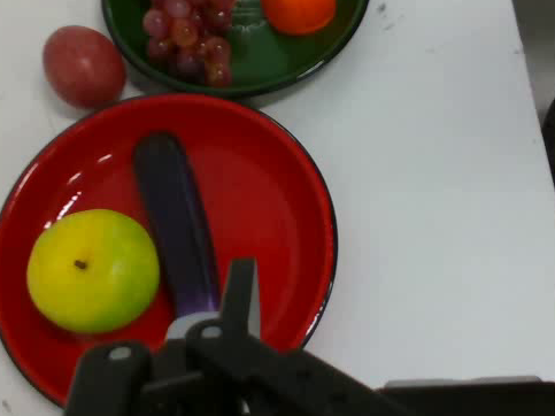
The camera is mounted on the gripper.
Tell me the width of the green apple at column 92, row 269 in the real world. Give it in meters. around 0.081m
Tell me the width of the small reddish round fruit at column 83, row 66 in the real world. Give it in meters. around 0.054m
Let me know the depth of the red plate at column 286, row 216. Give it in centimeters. around 49.0cm
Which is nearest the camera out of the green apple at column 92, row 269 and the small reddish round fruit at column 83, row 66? the green apple
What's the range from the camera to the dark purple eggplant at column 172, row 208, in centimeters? around 47.2cm
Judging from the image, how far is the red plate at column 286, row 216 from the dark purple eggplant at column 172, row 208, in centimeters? around 7.9cm
